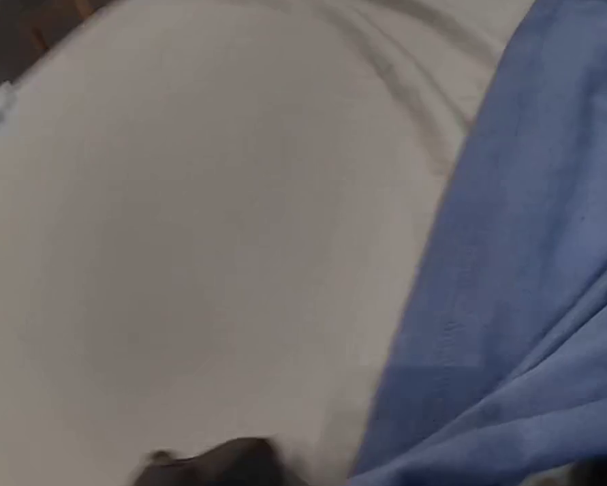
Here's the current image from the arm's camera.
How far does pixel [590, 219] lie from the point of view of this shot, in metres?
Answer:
0.108 metres or so.
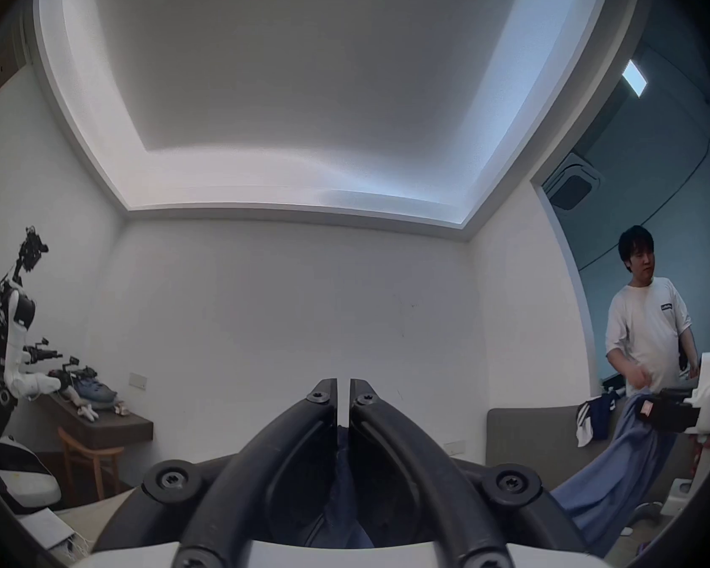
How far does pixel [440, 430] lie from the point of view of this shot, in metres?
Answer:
1.317 metres or so.
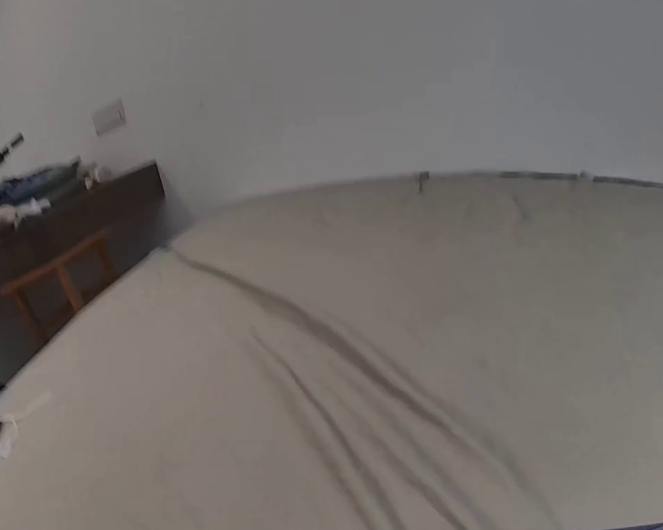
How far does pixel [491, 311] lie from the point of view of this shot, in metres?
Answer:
0.447 metres or so.
